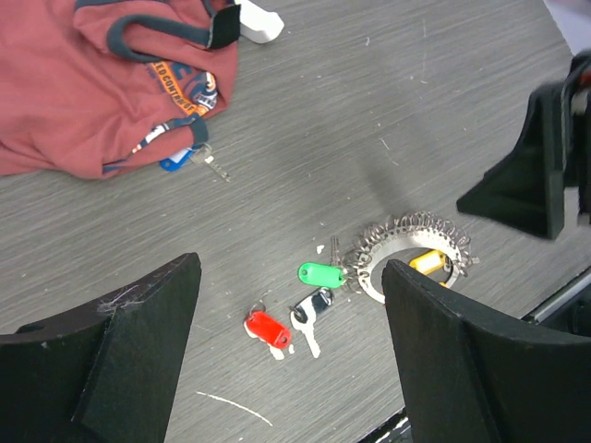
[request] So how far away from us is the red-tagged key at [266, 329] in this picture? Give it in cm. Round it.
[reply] 35 cm
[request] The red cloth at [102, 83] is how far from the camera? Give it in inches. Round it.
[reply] 13 in
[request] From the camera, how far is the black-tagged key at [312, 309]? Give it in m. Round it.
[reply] 0.37 m
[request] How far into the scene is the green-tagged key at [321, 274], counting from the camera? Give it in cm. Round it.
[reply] 38 cm
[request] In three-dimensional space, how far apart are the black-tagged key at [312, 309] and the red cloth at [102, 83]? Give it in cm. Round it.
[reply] 29 cm
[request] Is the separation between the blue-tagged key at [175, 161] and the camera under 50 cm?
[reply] Yes
